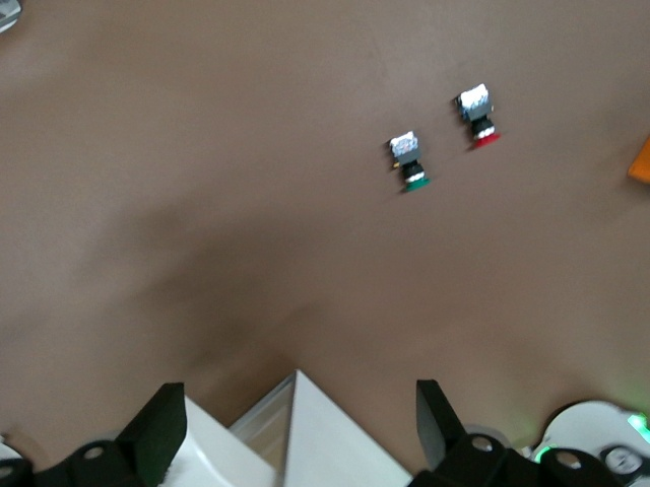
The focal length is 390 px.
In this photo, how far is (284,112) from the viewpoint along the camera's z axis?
558 millimetres

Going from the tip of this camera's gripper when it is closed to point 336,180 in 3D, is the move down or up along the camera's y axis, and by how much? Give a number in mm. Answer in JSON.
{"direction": "up", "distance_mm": 156}

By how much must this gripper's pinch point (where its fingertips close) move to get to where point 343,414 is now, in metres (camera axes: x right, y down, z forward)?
(0.039, 0.229, 0.504)

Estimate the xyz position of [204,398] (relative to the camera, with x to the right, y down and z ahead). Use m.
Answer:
(-0.210, 0.263, 0.671)

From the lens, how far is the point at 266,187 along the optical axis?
58.5 centimetres

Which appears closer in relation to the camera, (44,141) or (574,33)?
(574,33)

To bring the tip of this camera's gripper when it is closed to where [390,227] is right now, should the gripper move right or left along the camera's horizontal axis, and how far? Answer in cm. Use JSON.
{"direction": "right", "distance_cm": 10.7}

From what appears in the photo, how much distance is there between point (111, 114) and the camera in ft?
1.835

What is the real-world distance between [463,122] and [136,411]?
713 millimetres

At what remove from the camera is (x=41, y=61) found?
21.36 inches

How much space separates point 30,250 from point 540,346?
835mm

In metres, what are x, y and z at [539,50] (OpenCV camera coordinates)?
(0.294, -0.270, 0.538)

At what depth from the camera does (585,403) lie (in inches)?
26.25

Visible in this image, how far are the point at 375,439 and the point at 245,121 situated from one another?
576mm

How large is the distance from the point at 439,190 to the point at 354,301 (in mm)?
216

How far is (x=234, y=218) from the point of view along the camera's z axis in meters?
0.596

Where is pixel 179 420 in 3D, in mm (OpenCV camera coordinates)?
(-55, 65, 144)

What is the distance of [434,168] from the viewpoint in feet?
1.895

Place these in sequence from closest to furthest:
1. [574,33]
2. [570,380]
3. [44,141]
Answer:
[574,33], [44,141], [570,380]

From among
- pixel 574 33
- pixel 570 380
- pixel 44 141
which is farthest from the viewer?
pixel 570 380

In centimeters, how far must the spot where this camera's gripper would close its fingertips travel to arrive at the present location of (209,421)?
31.3

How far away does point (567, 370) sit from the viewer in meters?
0.660

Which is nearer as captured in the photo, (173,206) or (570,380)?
(173,206)

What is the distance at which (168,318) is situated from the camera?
635 mm

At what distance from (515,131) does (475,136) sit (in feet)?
0.224

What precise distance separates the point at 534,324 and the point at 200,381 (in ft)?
1.850

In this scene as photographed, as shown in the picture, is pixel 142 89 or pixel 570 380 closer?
pixel 142 89
